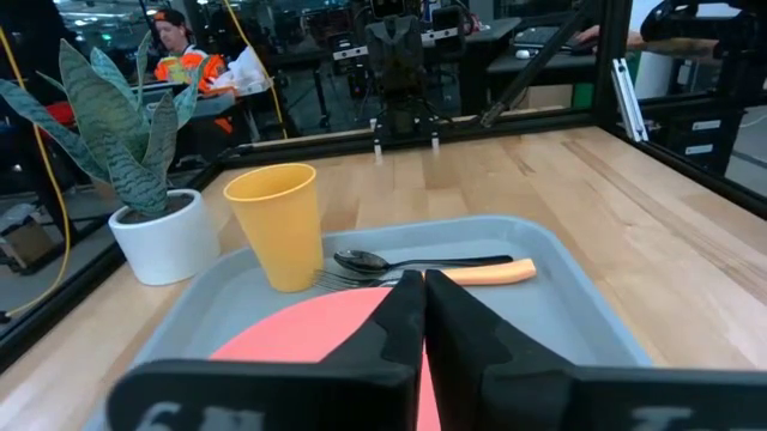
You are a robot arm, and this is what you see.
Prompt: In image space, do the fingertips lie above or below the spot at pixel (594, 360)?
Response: Above.

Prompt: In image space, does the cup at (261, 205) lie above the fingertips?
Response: Yes.

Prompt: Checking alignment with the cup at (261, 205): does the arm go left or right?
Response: Left.

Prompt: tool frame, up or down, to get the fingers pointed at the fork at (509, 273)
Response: Down.

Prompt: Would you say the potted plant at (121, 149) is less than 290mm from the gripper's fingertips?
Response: No.

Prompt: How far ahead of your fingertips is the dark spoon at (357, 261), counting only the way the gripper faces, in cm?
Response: 25.2cm.

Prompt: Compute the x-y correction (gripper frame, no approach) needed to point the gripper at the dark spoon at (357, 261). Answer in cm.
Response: Left 4.0cm; down 11.5cm.

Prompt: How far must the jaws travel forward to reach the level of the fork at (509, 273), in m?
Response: 0.214m.

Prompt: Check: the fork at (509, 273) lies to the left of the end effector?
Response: No.

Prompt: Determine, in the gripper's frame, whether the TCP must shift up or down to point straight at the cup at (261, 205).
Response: Down.

